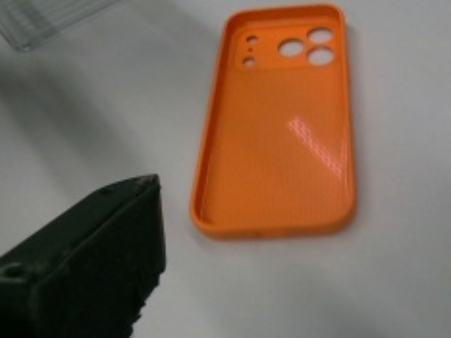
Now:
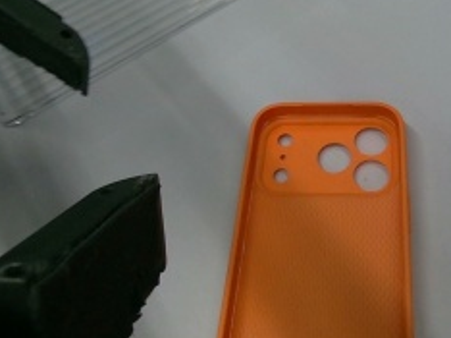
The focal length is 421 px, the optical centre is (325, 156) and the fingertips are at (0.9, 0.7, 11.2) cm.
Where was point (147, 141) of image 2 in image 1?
[139, 55]
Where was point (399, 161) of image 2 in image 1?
[341, 44]
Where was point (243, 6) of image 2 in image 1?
out of view
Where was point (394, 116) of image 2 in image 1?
[337, 14]
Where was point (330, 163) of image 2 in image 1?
[287, 51]
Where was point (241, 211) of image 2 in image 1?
[216, 79]
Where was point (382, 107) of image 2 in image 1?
[328, 6]
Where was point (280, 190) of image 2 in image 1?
[247, 69]
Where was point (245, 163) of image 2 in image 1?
[219, 50]
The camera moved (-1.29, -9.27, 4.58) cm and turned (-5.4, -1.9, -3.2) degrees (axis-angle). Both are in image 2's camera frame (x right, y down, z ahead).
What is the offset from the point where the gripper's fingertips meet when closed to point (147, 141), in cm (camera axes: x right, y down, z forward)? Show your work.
Same point in image 1: (139, 55)
Lens distortion: small
With the camera's turn undone = (139, 55) rotated by (5.4, 1.9, 3.2) degrees = (158, 4)
Parallax in y = 4 - 141 = -137 px
Pixels from centre = 4 - 156 = -152 px
Depth = (focal length * move down - pixels from centre * move ahead) / parallax = (421 * (-9.27) - (-152) * 4.58) / (-137) = (-3902.67 - (-696.16)) / (-137) = -3206.51 / (-137) = 23.4 cm
Right of the camera = (x - centre x) * depth / focal length = (147 - 325) * 23.4 / 421 = -9.9 cm
Down from the camera = (y - centre y) * depth / focal length = (141 - 156) * 23.4 / 421 = -0.8 cm
From the fingertips = (right, down, depth) - fingertips = (-9.9, -0.8, 23.4) - (0.9, 0.7, 11.2) = (-10.8, -1.5, 12.2) cm
Between the fingers? no
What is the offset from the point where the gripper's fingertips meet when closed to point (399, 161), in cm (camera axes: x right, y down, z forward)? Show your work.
Same point in image 1: (341, 44)
Lens distortion: small
With the camera's turn undone = (341, 44) rotated by (5.4, 1.9, 3.2) degrees = (363, 2)
Parallax in y = 2 - 161 = -159 px
Pixels from centre = 2 - 156 = -154 px
Depth = (focal length * move down - pixels from centre * move ahead) / parallax = (421 * (-9.27) - (-154) * 4.58) / (-159) = (-3902.67 - (-705.32)) / (-159) = -3197.35 / (-159) = 20.1 cm
Right of the camera = (x - centre x) * depth / focal length = (399 - 325) * 20.1 / 421 = 3.5 cm
Down from the camera = (y - centre y) * depth / focal length = (161 - 156) * 20.1 / 421 = 0.2 cm
From the fingertips = (right, down, depth) - fingertips = (3.5, 0.2, 20.1) - (0.9, 0.7, 11.2) = (2.6, -0.5, 8.9) cm
Between the fingers? no
